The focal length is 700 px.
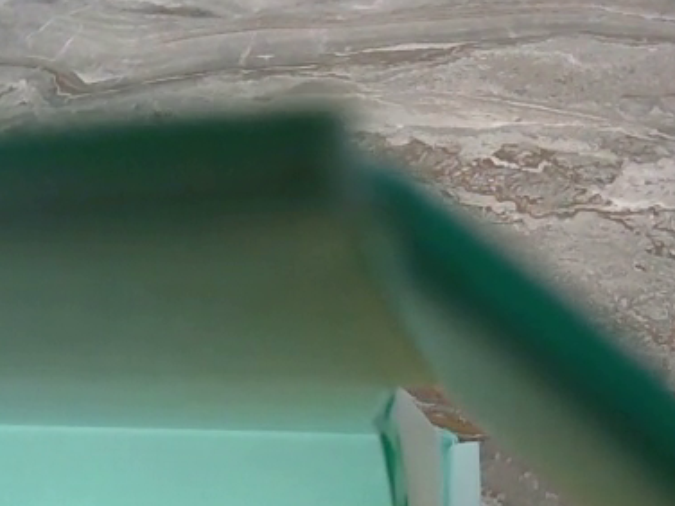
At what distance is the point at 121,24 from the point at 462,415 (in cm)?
33.6

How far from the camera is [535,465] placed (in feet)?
0.57

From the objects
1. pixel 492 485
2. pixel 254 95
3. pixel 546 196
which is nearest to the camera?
pixel 492 485

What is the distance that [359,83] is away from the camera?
33.9 centimetres

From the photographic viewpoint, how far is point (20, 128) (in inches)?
13.67

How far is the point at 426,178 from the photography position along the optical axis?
0.906 feet

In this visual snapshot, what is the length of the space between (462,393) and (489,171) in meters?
0.12

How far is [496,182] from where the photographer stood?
26.8cm

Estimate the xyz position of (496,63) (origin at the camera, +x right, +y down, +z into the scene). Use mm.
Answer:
(77, -91, 338)

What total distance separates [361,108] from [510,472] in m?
0.19

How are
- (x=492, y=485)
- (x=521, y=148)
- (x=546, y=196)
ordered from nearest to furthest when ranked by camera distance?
(x=492, y=485) → (x=546, y=196) → (x=521, y=148)

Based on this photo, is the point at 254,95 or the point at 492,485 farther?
the point at 254,95

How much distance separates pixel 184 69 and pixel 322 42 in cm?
7.1

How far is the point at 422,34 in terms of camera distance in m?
0.37

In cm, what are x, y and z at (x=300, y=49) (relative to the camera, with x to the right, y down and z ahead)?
(-1.8, -10.4, 37.5)

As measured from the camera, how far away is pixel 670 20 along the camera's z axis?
34.9cm

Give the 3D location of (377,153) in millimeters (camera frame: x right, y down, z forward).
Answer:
(17, -41, 294)

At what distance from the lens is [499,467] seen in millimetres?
177

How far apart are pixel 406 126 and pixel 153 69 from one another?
14.8cm

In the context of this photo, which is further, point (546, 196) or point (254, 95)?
point (254, 95)

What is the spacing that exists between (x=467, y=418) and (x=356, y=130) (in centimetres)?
16.1

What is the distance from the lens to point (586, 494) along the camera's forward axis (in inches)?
6.51
